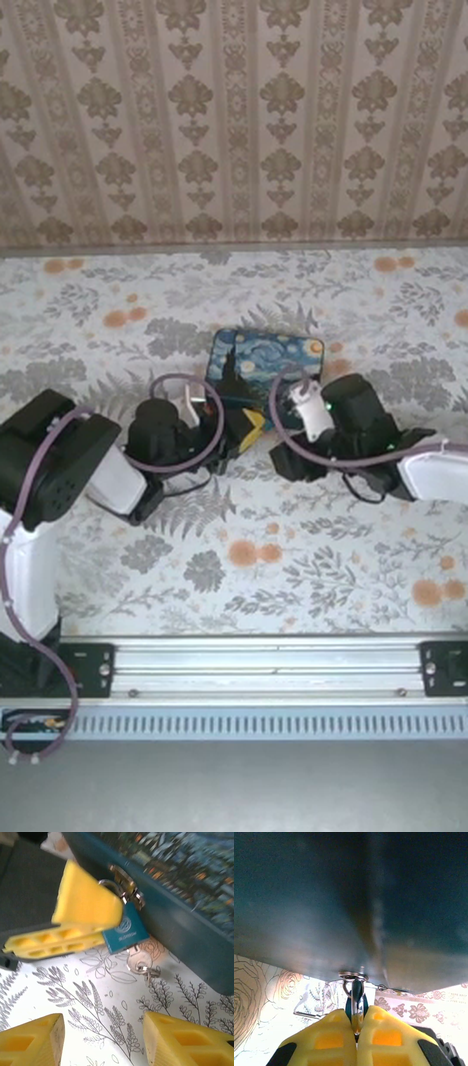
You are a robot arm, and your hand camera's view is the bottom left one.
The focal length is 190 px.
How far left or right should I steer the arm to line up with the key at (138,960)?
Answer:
2.0 centimeters to the right
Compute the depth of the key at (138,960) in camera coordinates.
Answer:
10.6 centimeters
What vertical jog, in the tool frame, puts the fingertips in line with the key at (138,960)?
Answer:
2.1 centimeters up
